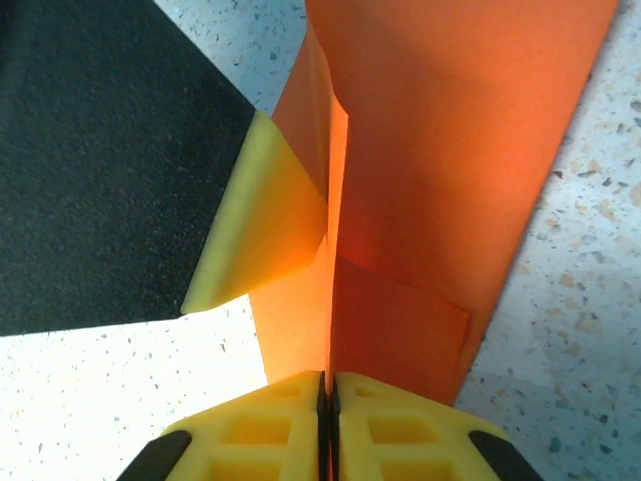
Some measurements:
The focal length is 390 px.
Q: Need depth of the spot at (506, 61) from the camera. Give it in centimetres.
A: 9.9 cm.
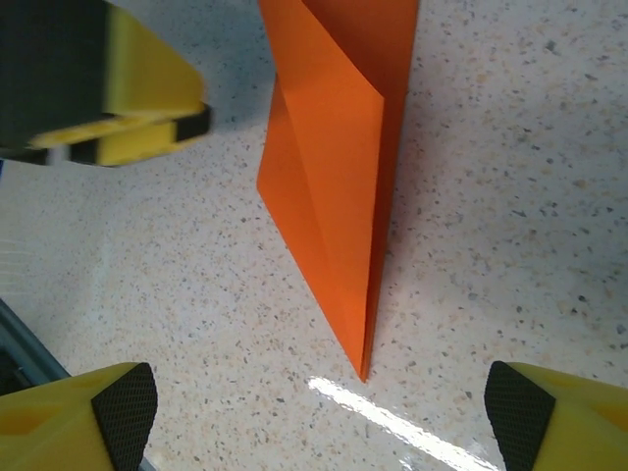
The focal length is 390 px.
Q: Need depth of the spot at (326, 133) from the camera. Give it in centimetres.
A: 17.2 cm.
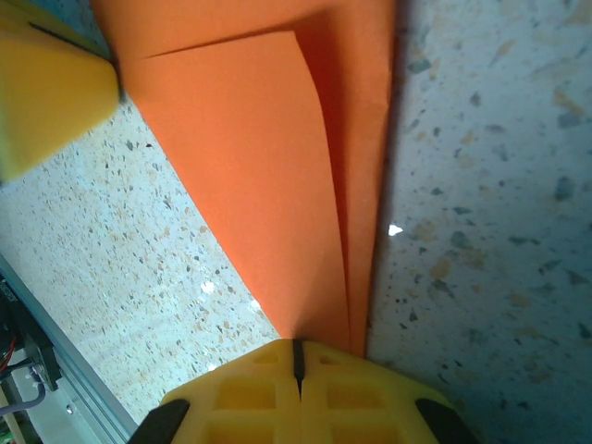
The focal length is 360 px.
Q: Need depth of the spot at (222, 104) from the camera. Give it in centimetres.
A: 8.1 cm.
